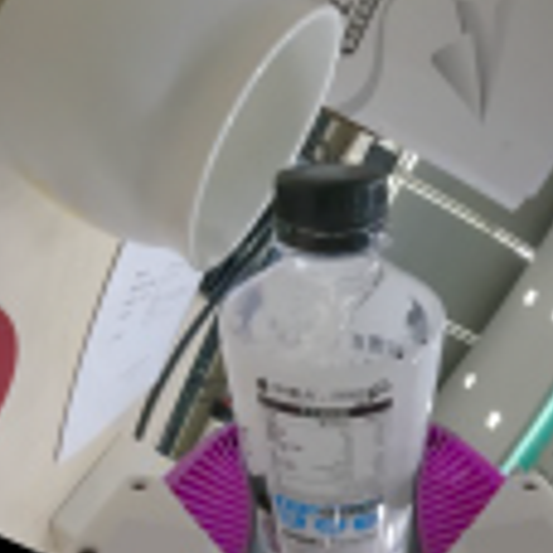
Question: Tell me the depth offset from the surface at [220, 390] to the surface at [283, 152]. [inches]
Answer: -64.8

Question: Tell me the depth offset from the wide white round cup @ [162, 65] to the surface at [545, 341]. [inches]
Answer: 132.0

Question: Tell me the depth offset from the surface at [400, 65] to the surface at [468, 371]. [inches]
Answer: 182.4

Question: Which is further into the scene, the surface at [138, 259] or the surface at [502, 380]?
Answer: surface at [502, 380]

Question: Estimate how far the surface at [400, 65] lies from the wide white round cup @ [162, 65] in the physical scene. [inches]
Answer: 9.0

